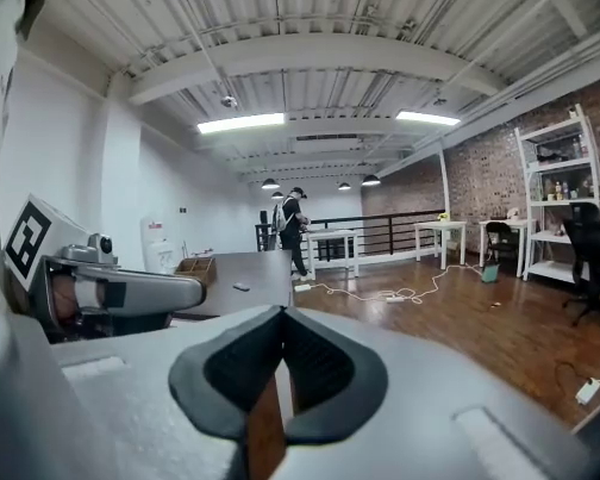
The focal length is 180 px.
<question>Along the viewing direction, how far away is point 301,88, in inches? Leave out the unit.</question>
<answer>83.2</answer>
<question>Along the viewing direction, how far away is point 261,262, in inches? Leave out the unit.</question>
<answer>52.0</answer>
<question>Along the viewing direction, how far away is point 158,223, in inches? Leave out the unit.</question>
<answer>77.1</answer>
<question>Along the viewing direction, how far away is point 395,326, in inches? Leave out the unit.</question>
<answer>60.6</answer>
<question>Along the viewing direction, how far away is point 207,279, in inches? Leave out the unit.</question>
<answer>33.3</answer>
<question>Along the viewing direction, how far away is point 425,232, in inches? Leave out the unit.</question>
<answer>152.1</answer>
